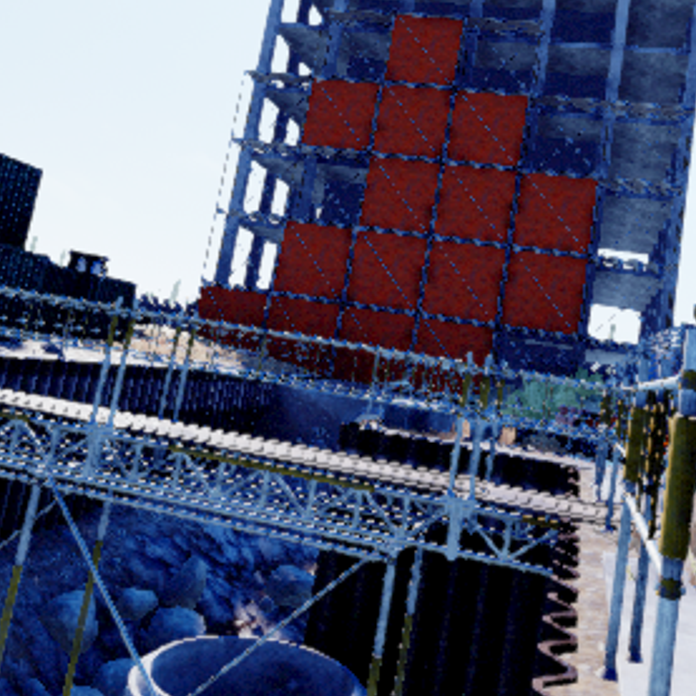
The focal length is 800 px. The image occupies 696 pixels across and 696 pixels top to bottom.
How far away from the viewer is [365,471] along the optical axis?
865cm

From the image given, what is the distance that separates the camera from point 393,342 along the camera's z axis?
40.6 metres

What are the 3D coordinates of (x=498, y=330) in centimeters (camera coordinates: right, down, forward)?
(780, -116, 4060)

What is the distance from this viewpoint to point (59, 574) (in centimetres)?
1951

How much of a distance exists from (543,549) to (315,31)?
39.3m

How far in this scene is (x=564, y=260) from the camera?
126ft

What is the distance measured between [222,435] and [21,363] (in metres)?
10.1

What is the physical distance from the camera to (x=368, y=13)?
42.4 meters

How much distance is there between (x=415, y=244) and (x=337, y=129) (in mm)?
7743

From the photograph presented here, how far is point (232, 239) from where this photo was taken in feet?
150

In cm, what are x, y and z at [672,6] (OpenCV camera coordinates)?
(1845, -1948, 4190)

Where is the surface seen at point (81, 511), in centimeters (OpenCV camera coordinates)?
(-654, 385, 2162)

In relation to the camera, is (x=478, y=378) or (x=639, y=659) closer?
(x=639, y=659)

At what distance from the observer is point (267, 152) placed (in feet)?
147

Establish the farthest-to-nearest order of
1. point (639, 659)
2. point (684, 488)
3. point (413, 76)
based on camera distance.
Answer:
point (413, 76) → point (639, 659) → point (684, 488)

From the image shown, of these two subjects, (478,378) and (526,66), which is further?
(526,66)

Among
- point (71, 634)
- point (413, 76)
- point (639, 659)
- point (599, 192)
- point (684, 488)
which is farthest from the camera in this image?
point (413, 76)

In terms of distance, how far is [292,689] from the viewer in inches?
547

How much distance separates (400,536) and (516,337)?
34.3 m

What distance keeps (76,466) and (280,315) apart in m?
32.6

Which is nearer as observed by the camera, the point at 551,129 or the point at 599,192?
the point at 599,192

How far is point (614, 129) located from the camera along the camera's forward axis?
41.3 m

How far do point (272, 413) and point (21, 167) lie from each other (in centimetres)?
1311
